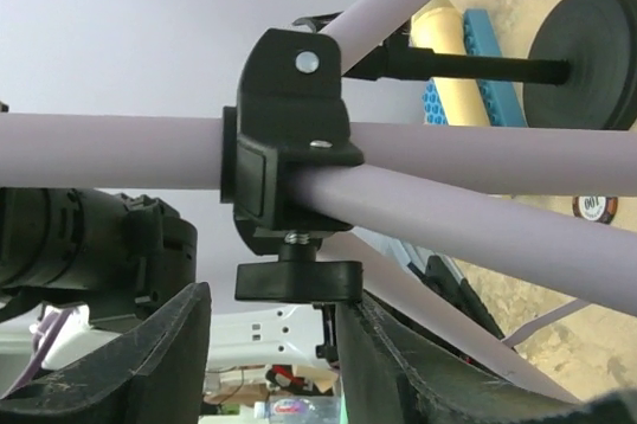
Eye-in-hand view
From the end effector fingertips to the black round-base mic stand at 592,55 it is 308mm.
The black tripod hub at 290,137 lies ahead of the gripper tips, along the gripper axis, by 11mm.
The side offset from the fingertips to the black tripod hub at 290,137 works out to 5mm to the right.
Right now, the clamp knob at 298,282 is 29mm from the gripper tips.
